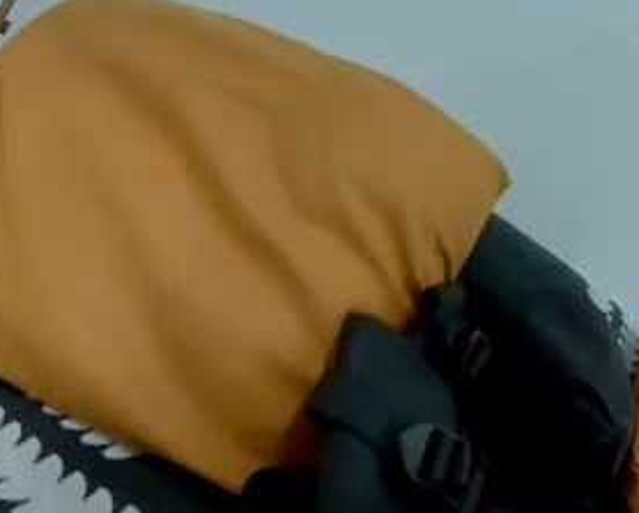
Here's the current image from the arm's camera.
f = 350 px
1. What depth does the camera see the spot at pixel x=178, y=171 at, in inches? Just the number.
8.5
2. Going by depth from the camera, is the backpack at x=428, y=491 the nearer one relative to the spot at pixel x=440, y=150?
yep
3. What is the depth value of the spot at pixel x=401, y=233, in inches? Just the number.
9.6
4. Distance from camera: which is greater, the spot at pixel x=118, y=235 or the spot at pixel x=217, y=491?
spot at pixel x=118, y=235
